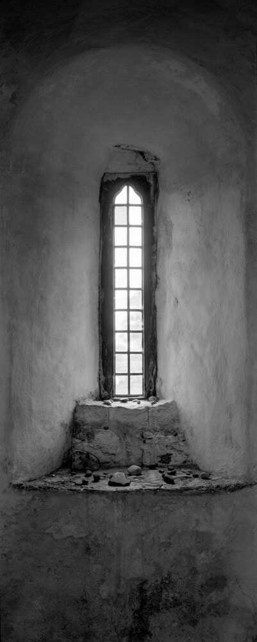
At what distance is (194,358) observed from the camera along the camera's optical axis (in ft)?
11.0

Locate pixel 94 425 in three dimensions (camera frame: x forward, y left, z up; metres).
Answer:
(3.41, 0.21, -0.65)

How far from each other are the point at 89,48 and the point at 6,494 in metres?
2.50

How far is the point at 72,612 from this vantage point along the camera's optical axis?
2977 millimetres

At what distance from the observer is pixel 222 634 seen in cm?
298

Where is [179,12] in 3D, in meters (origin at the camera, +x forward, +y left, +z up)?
(2.95, -0.27, 1.66)

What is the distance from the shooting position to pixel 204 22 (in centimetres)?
294

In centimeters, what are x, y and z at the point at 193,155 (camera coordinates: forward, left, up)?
(333, -40, 101)

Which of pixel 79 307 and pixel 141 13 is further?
pixel 79 307

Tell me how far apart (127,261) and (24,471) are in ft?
5.04

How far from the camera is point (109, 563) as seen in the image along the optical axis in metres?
2.98

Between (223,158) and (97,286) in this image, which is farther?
(97,286)

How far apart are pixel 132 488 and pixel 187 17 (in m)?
2.57

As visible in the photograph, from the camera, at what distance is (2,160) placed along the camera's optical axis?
118 inches

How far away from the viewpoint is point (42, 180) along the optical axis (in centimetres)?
323

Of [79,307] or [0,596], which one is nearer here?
[0,596]

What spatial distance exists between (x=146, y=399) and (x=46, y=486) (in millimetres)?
952

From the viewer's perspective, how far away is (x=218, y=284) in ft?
10.3

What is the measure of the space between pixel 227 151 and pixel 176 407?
5.16 feet

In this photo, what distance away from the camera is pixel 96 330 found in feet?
12.1

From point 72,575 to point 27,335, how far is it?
52.7 inches
